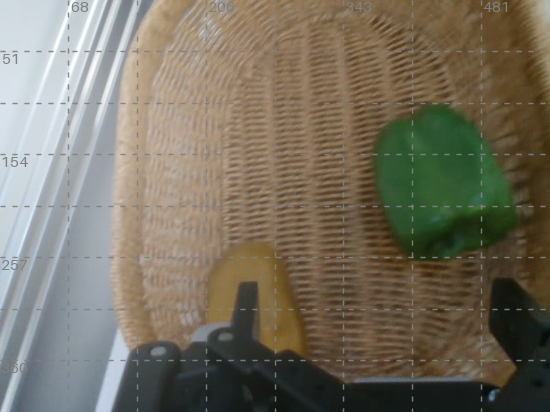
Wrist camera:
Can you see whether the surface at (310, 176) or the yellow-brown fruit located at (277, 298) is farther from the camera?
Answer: The surface at (310, 176).
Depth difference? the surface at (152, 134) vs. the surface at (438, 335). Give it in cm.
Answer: I'd say 6 centimeters.
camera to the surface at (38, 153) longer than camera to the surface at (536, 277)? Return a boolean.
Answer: true
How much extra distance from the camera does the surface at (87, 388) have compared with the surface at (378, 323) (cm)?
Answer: 16 centimeters.
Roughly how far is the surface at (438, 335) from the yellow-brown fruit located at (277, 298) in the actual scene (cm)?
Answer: Around 10 centimeters, point to point.
